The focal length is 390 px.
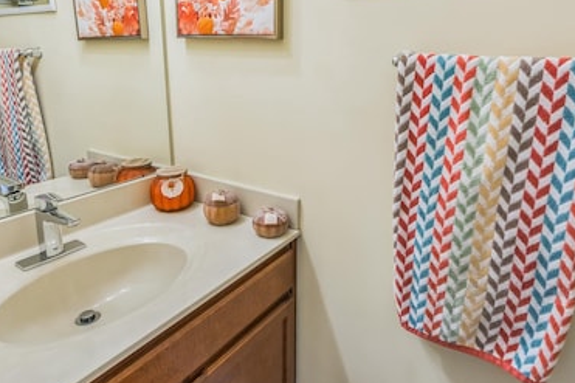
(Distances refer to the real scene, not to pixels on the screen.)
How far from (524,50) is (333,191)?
62 cm

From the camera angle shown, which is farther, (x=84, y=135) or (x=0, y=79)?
(x=84, y=135)

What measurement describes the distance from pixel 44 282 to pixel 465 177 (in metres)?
1.08

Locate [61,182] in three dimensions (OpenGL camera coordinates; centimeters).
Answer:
(-72, 4, -133)

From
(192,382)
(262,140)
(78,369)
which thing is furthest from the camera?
(262,140)

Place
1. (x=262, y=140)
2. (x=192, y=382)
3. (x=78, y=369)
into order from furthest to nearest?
(x=262, y=140)
(x=192, y=382)
(x=78, y=369)

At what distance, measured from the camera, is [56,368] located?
784 millimetres

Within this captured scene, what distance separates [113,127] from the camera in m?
1.43

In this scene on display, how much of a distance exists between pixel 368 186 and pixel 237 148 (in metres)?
0.48

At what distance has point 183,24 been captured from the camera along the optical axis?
126 centimetres

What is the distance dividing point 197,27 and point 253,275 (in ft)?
2.59

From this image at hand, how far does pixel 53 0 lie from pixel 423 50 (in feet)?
3.66

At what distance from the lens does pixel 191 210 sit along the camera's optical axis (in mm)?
1475

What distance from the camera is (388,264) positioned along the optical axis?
3.75 feet

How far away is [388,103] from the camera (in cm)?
100

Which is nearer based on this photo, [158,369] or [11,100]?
[158,369]

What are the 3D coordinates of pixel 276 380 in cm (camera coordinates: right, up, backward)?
(-3, -60, -138)

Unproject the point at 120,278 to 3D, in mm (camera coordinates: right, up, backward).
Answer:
(-491, -246, -1263)

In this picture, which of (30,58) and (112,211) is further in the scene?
(112,211)

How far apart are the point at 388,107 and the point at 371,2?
0.28 metres

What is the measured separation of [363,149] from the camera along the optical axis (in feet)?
3.55

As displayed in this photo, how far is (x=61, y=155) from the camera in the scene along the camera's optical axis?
1330 mm

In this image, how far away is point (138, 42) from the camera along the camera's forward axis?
1382 millimetres
